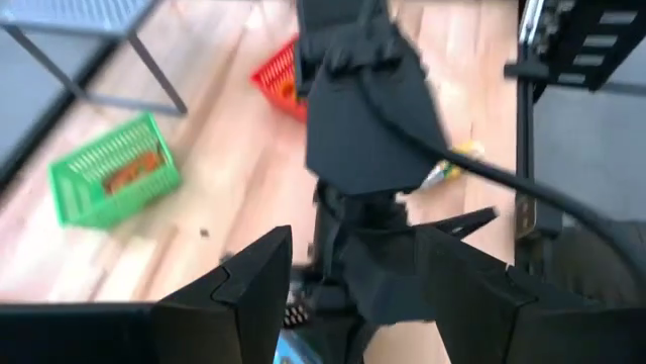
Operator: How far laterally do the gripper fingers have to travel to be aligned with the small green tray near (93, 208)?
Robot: left 29.5 cm
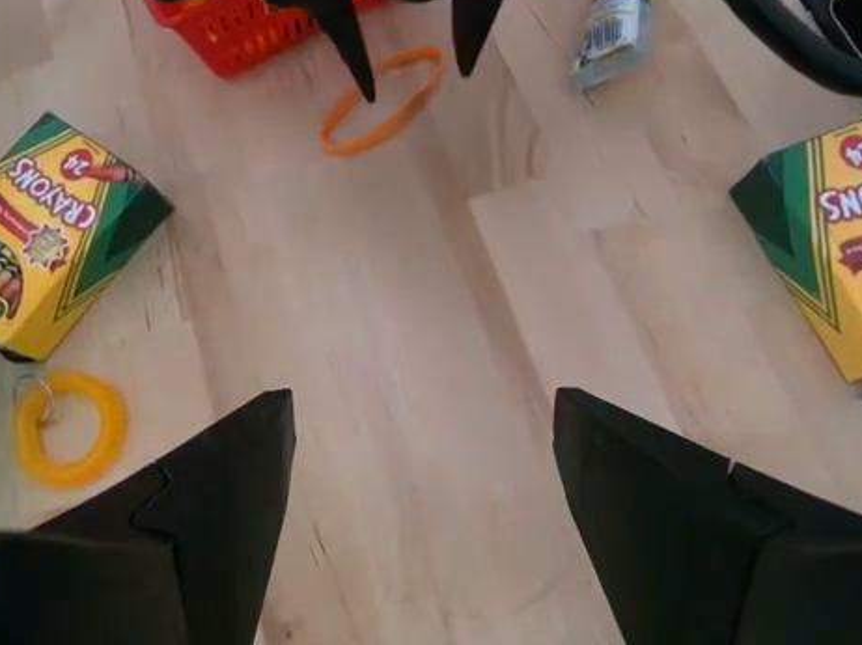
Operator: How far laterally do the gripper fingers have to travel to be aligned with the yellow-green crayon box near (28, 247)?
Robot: left 16.5 cm
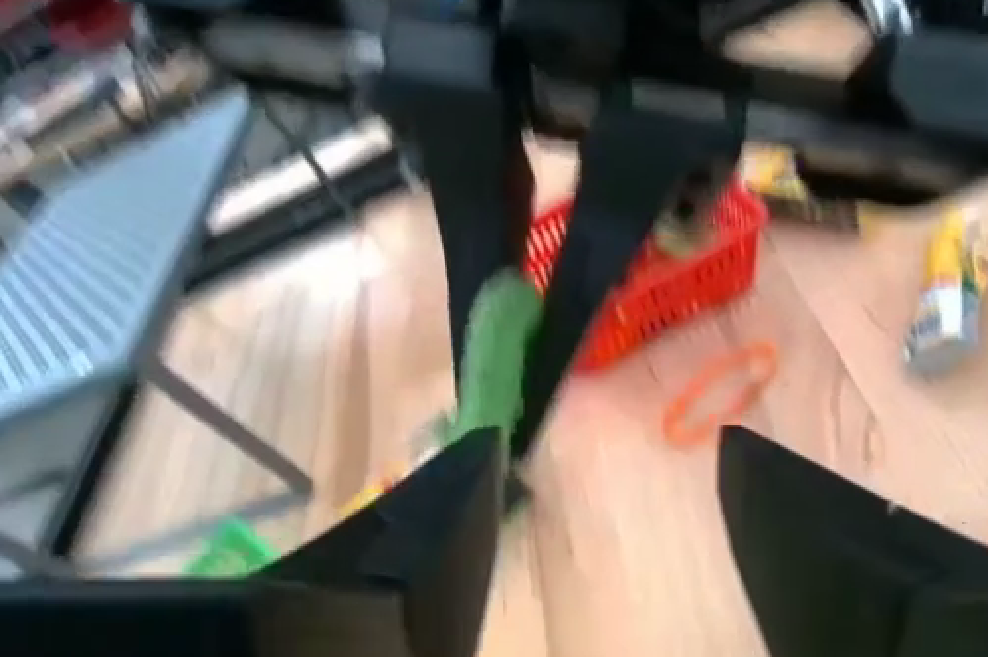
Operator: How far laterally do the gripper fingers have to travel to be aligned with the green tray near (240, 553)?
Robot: left 18.9 cm
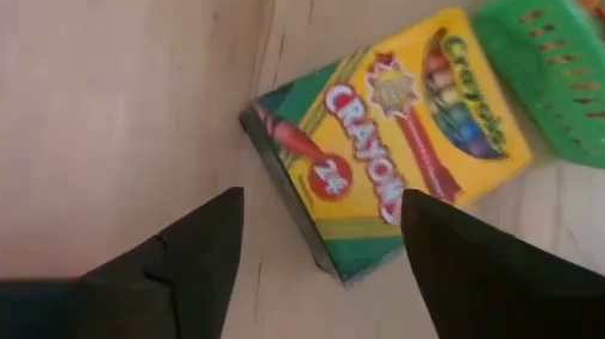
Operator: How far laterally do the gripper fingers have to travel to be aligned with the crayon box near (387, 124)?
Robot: right 2.4 cm
